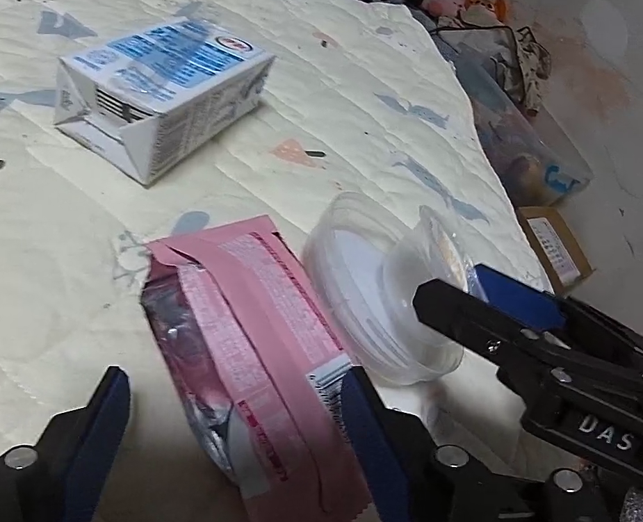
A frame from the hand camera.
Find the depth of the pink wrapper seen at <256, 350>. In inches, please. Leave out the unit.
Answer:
5.3
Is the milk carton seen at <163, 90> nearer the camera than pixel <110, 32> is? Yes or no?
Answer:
yes
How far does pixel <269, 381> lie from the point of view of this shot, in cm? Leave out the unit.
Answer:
13.1
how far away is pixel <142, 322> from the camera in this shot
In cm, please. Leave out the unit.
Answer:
14.8
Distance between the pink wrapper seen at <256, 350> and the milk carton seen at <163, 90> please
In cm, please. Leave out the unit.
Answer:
11.2
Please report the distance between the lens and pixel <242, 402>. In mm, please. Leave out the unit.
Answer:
125
